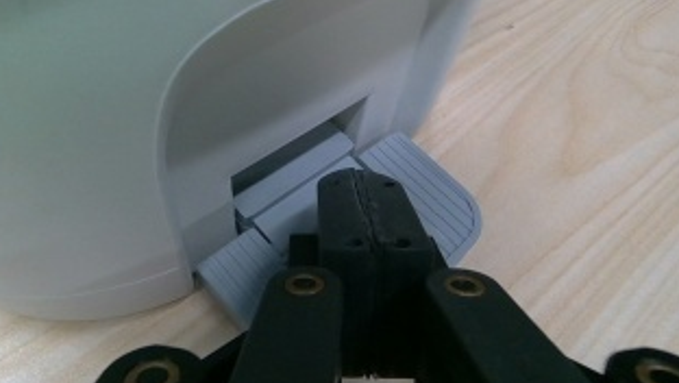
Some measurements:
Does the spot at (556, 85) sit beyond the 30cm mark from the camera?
no
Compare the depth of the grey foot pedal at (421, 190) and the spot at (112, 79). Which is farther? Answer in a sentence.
It's the grey foot pedal at (421, 190).
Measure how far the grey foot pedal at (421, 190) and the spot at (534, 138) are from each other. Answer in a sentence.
That's roughly 5.7cm.
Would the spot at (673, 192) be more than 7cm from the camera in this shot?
yes
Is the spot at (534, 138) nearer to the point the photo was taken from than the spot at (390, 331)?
no
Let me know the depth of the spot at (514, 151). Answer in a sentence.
The camera is 15.5cm from the spot at (514, 151).
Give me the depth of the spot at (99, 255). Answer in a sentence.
It's 7.9cm away.
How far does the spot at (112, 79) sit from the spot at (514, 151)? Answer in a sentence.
That's roughly 13.2cm.
